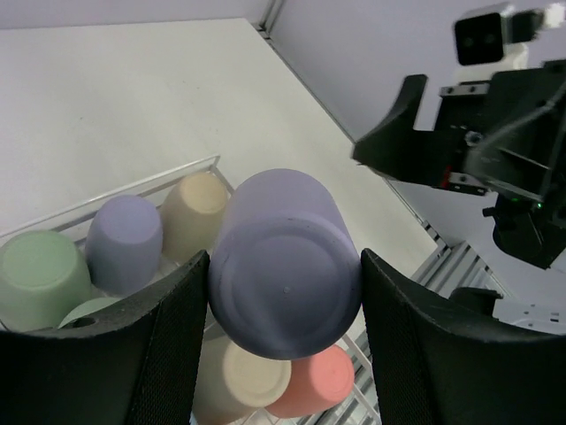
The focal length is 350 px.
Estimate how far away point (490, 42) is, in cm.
28.9
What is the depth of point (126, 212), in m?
0.312
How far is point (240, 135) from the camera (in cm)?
63.3
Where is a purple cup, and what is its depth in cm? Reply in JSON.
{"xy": [286, 270], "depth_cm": 12.7}
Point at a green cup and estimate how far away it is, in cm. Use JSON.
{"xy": [44, 270], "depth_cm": 26.2}
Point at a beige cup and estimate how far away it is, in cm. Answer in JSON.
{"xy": [193, 207], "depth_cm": 34.8}
